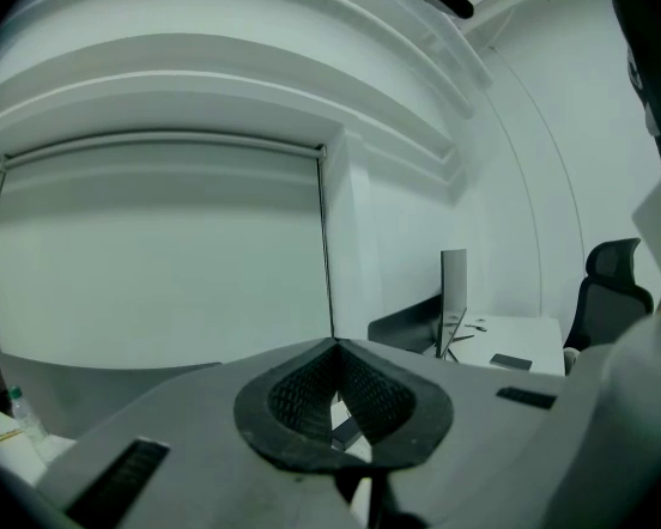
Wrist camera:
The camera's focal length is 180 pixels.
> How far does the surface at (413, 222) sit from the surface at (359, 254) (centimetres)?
It comes to 45.1cm.
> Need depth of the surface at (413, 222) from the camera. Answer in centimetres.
Approximately 88.9cm.
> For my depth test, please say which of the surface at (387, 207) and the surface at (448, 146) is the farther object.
The surface at (448, 146) is the more distant one.
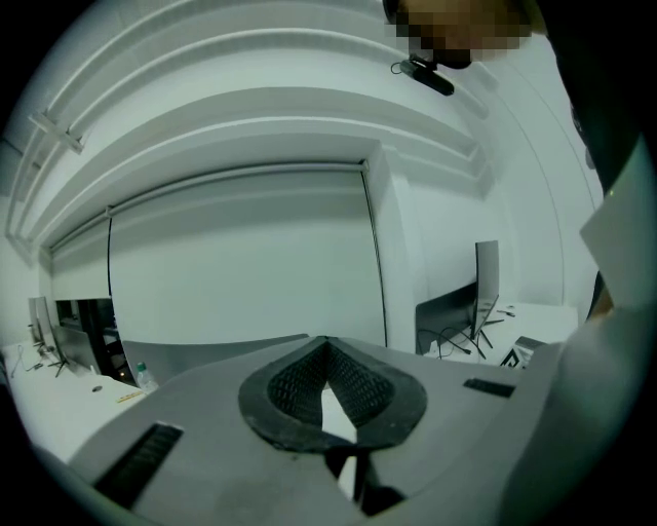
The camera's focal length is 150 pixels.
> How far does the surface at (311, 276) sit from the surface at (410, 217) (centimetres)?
It comes to 55.3cm.
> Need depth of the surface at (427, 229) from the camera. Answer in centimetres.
Approximately 71.9cm.
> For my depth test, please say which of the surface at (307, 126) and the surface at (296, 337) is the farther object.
The surface at (307, 126) is the more distant one.
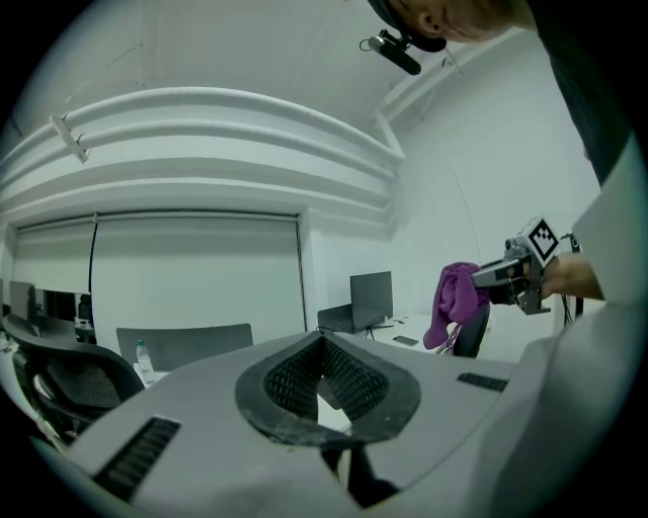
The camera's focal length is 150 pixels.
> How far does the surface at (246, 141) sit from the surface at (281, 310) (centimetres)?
It comes to 130.2cm.
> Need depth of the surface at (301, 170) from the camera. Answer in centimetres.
Approximately 105.9cm.
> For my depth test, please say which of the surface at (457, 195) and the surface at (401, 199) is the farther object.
The surface at (401, 199) is the more distant one.
